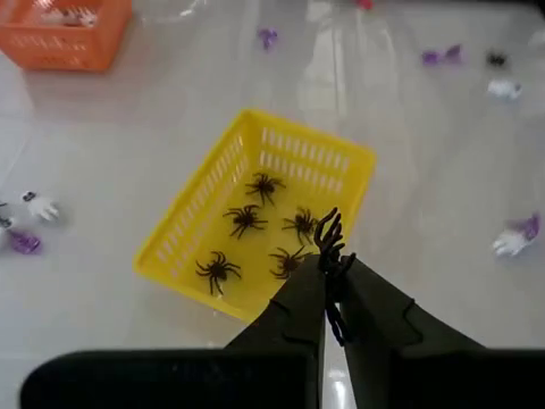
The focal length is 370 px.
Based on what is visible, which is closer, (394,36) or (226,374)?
(226,374)

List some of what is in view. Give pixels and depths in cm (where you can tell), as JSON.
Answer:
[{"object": "black spider", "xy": [328, 236]}, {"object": "yellow basket", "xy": [187, 227], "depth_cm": 26.2}]

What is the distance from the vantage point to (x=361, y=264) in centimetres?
9.6

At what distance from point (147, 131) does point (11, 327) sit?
0.188 metres

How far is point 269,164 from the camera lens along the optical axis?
320 mm

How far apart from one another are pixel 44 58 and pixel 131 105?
0.098 m

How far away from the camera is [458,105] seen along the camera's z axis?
1.246ft

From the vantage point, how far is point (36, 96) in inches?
14.75

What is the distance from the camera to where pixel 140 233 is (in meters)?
0.294

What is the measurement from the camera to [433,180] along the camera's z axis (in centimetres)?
32.6

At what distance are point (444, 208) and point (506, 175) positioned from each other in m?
0.080

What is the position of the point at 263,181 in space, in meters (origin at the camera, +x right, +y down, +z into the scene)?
(-0.007, -0.020, 0.317)

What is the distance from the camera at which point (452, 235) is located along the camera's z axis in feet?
0.968

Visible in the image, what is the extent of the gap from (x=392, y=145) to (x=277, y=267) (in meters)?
0.168

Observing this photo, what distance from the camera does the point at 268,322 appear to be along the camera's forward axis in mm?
67

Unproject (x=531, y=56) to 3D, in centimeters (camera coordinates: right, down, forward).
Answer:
(32.0, -18.3, 42.9)

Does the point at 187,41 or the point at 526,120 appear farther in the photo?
the point at 187,41

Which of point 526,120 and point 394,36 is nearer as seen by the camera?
point 526,120
